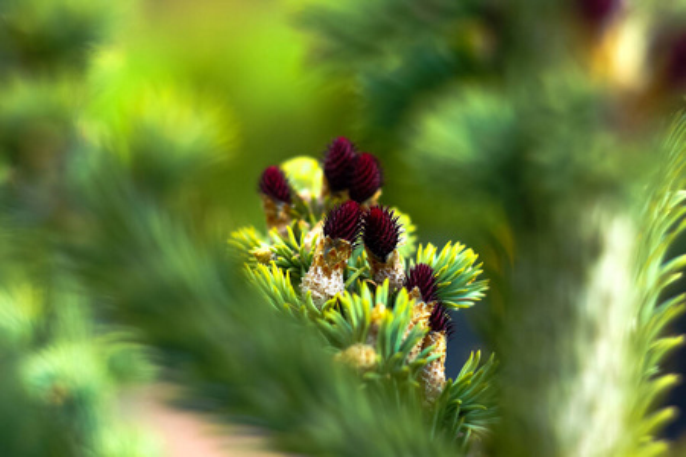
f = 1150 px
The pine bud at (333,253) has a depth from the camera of 11.9 inches.
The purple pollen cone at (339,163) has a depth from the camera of 13.1 inches.
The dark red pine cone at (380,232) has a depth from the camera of 11.9 inches.
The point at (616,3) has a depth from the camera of 15.2 inches.
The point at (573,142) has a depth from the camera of 14.2 inches.
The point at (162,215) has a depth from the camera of 8.2 inches.
